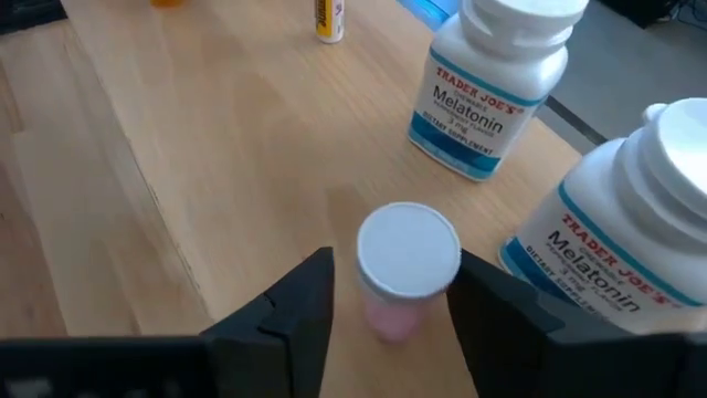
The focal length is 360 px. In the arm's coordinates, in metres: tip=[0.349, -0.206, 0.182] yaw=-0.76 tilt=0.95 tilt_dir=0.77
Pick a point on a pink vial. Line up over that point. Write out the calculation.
Pink vial: pixel (408, 265)
Where the gripper would land: (395, 259)
Gap right in the picture ~ 0.000 m
Gap up in the picture ~ -0.011 m
Picture right, in the arm's axes = (cos(yaw), sin(yaw)) = (cos(-0.76), sin(-0.76)) = (0.725, -0.689)
Picture up, in the arm's axes = (-sin(yaw), cos(yaw)) = (0.689, 0.725)
Move = gap right * picture right + gap up * picture up = 0.000 * (0.725, -0.689) + (-0.011) * (0.689, 0.725) = (-0.008, -0.008) m
Target = tip + move = (0.349, -0.206) + (-0.008, -0.008) = (0.341, -0.214) m
Length of the move = sqrt((-0.008)**2 + (-0.008)**2) = 0.011 m
Lined up already (within 0.02 m)? 0.011 < 0.02, so yes
